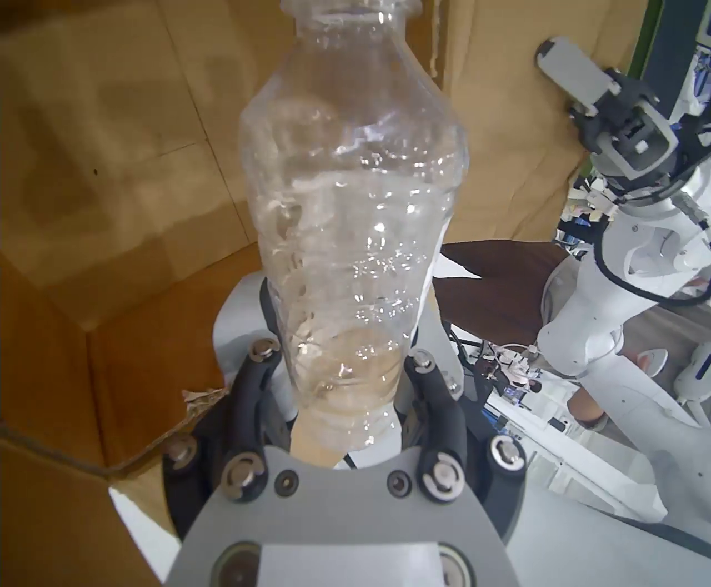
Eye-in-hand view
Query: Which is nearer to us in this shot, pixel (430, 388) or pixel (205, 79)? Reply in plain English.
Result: It's pixel (430, 388).
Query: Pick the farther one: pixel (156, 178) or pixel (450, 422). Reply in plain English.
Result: It would be pixel (156, 178).
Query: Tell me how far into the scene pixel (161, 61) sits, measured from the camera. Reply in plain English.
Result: Roughly 18.5 centimeters.
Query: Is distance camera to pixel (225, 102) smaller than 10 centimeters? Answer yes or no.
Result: no
